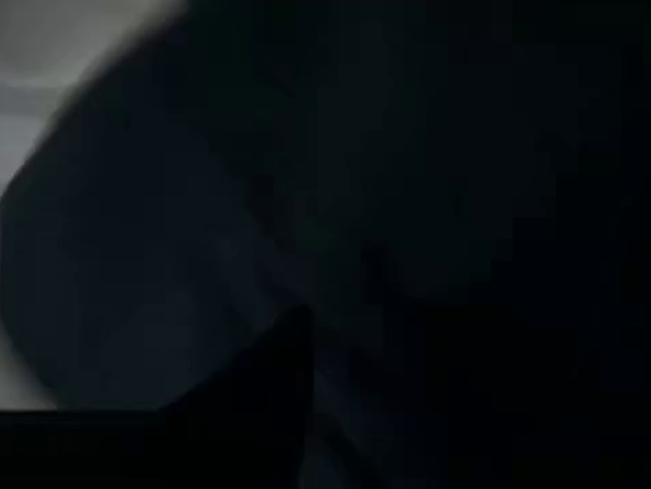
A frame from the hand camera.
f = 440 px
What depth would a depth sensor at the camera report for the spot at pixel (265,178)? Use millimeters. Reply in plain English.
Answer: The distance between the lens and the spot at pixel (265,178) is 133mm.
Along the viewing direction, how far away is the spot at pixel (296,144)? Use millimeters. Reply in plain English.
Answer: The spot at pixel (296,144) lies at roughly 127mm from the camera.
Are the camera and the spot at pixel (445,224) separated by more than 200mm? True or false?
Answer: false
